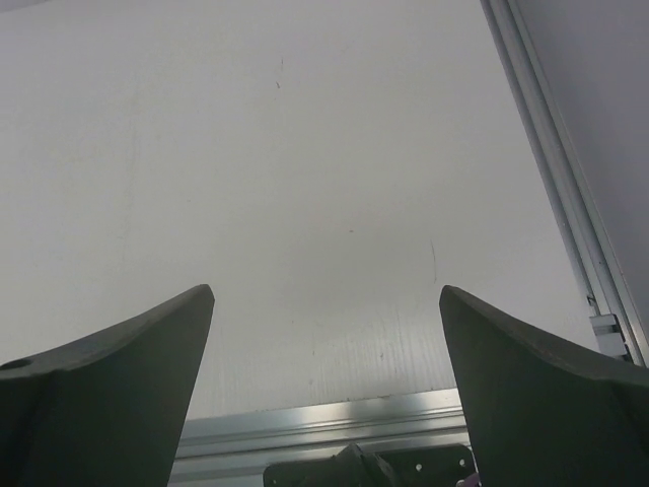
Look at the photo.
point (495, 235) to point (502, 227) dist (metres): 0.013
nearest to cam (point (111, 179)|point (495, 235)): point (495, 235)
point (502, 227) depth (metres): 0.432
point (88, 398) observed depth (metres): 0.074
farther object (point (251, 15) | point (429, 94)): point (251, 15)
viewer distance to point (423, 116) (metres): 0.493
